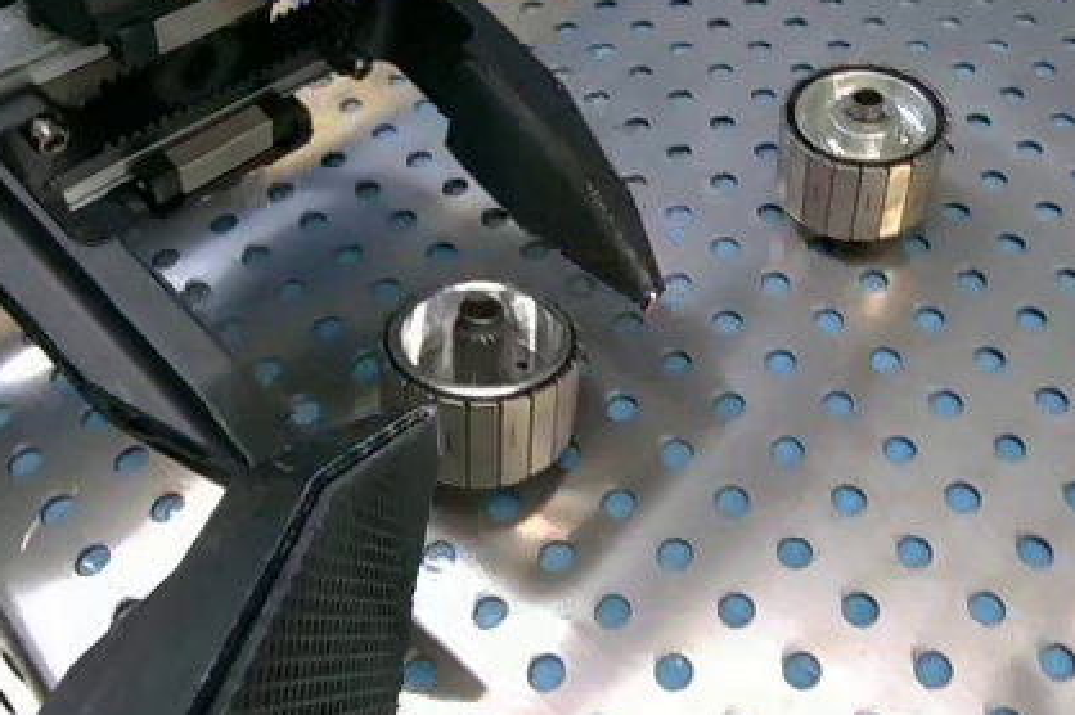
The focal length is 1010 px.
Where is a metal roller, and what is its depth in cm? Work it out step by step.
Position in the image: (865, 132)
Endpoints: (854, 239), (870, 67)
Size in the image = √((870 − 854)² + (239 − 67)²) = 173 px
Physical size ≈ 4.0 cm
Depth = focal length × physical size / size in the image = 1010 × 4.0 / 173 = 23.4 cm
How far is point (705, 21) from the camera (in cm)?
28.3
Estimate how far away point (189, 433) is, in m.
0.13
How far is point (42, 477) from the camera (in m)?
0.19
